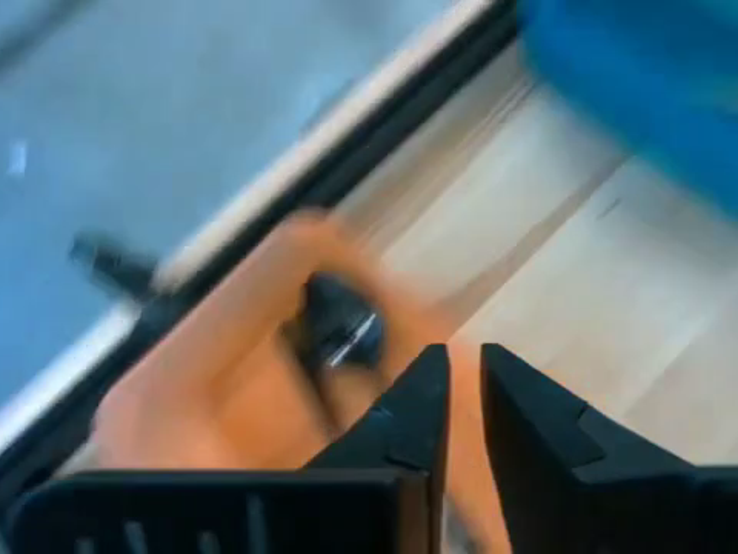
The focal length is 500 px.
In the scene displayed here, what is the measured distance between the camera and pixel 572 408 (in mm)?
70

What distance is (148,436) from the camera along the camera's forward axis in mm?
262

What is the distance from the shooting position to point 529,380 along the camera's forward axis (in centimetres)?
8.2

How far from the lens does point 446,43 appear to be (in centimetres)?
28.3

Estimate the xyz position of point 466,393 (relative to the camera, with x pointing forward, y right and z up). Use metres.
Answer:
(0.250, 0.050, -0.059)

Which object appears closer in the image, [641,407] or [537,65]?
[641,407]

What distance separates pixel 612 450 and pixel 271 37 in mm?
1309

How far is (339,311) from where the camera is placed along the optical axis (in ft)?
0.86

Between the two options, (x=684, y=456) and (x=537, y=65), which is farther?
(x=537, y=65)

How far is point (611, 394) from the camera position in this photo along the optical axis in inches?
9.37

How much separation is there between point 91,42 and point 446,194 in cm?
135.2

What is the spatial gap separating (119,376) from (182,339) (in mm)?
79

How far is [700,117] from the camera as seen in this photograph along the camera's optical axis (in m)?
0.20

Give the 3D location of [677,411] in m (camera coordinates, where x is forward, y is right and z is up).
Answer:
(0.231, 0.153, -0.067)

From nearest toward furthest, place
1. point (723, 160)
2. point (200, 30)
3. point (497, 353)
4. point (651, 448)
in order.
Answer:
point (651, 448) → point (497, 353) → point (723, 160) → point (200, 30)

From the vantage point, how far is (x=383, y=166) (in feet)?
0.93

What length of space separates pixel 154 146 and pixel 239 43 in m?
0.32

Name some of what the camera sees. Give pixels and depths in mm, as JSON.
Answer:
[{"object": "dark spoon", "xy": [339, 331], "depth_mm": 264}]
